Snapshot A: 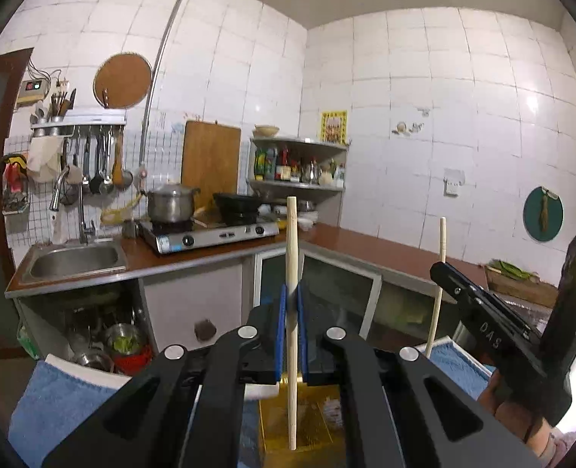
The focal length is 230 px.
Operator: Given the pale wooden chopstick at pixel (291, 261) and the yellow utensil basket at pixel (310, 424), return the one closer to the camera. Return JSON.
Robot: {"value": "pale wooden chopstick"}
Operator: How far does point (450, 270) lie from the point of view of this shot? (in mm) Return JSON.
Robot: {"value_mm": 156}
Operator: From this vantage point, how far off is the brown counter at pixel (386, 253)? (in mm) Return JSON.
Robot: {"value_mm": 1238}
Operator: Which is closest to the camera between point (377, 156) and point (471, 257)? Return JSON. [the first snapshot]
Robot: {"value": "point (471, 257)"}
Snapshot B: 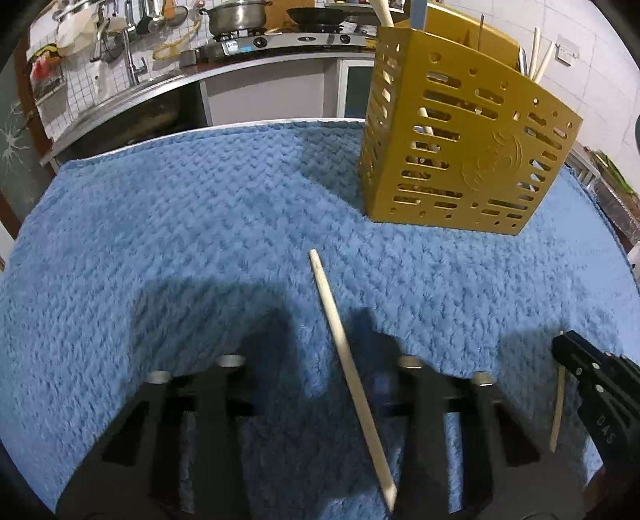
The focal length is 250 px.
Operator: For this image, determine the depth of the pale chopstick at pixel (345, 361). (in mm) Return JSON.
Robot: {"value_mm": 108}
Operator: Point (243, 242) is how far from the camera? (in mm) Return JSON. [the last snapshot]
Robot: {"value_mm": 152}
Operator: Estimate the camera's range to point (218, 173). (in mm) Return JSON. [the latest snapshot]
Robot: {"value_mm": 198}
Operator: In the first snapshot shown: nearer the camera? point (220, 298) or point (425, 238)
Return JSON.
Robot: {"value": "point (220, 298)"}
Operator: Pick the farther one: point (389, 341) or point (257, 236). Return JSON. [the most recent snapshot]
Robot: {"value": "point (257, 236)"}
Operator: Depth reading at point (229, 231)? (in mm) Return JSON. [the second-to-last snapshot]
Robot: {"value_mm": 1109}
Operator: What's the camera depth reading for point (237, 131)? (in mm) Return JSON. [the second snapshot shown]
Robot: {"value_mm": 244}
